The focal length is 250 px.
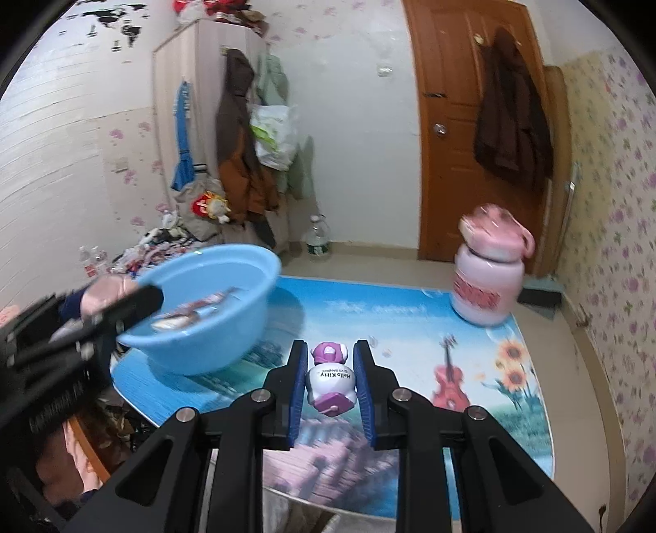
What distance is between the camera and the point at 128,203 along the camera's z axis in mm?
1000

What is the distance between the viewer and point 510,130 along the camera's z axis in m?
0.88

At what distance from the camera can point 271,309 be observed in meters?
0.40

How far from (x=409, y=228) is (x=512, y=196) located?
2.472ft

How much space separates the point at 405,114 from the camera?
122.6 centimetres

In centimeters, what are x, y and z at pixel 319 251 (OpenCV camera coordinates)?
(-6.4, -21.1, 174.8)

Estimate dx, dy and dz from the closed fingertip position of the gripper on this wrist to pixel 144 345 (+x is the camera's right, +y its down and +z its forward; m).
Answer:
(-0.177, 0.025, 0.056)

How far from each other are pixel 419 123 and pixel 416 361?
1487 millimetres

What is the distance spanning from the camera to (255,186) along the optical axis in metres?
1.16

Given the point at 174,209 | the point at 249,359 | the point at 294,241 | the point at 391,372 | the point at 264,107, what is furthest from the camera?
the point at 294,241

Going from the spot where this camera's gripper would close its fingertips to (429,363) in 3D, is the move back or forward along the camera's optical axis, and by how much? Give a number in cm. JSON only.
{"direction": "forward", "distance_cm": 13.9}

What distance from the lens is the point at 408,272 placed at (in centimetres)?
155.8

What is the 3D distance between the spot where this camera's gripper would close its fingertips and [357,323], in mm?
225

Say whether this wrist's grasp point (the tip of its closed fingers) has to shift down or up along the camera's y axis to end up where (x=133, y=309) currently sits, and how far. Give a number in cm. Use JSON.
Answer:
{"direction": "up", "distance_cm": 2.2}

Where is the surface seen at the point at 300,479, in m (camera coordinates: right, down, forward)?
(-0.024, 0.167, 0.162)

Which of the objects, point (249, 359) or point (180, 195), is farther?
point (180, 195)

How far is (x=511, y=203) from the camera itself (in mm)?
1227

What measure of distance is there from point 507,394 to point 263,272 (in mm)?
356

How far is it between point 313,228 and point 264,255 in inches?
56.27

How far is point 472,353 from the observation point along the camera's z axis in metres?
0.27

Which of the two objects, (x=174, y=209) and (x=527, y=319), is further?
(x=174, y=209)

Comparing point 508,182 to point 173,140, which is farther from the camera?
point 508,182

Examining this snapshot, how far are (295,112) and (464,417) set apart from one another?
4.869ft

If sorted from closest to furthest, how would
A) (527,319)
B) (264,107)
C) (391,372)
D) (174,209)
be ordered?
(391,372) → (527,319) → (264,107) → (174,209)

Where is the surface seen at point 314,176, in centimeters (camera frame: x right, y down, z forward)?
(-10.2, -73.1, 164.5)

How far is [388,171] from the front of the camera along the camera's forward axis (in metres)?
1.46

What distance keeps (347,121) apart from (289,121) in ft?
1.46
